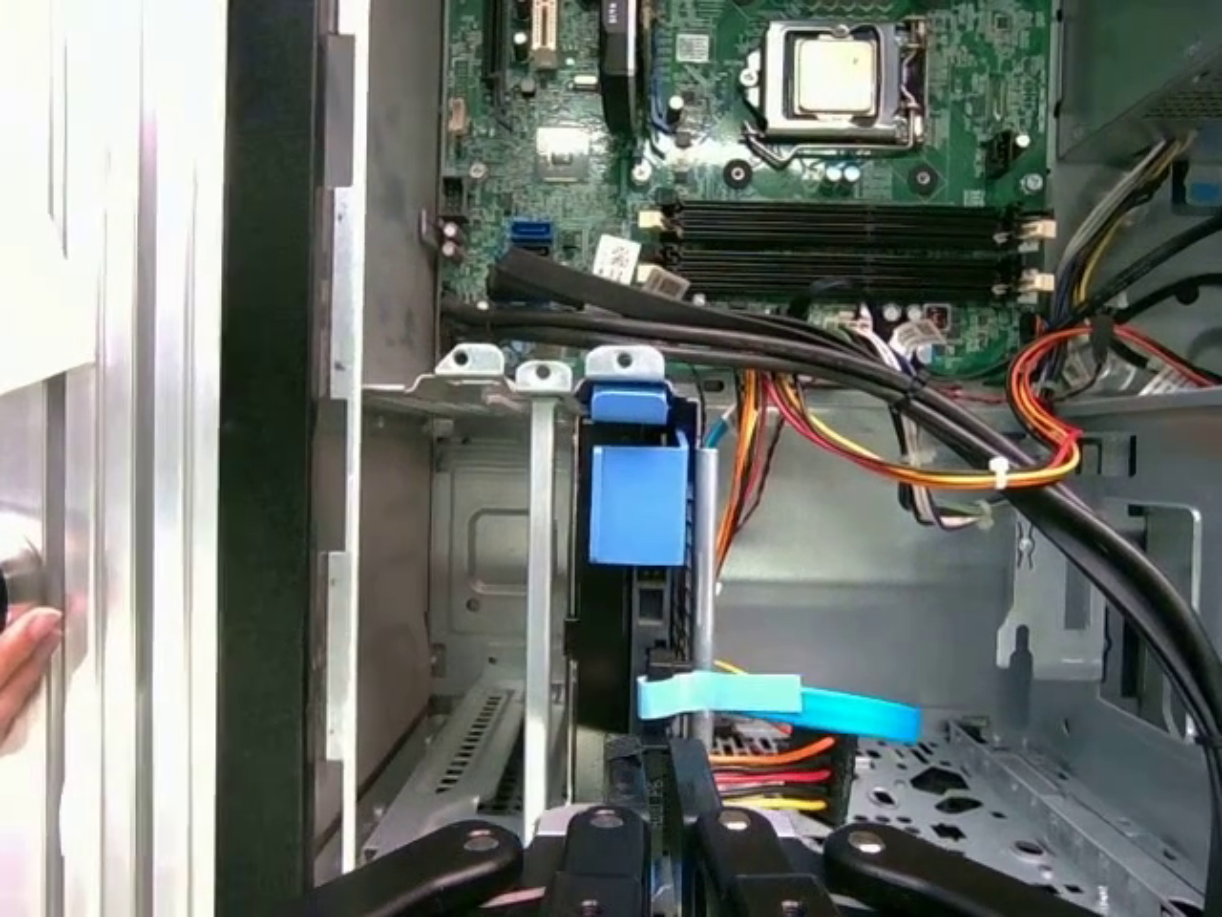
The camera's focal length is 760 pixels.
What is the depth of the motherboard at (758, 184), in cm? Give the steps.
Actual span ≈ 24.3 cm
Edge pixels: (442, 181), (1047, 187)
Span in pixels = √((1047 − 442)² + (187 − 181)²) = 605 px
Depth = focal length × actual span ÷ span in pixels = 760 × 24.3 ÷ 605 = 30.5 cm
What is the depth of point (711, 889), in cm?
9.8
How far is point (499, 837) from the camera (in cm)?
10.5
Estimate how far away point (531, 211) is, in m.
0.307
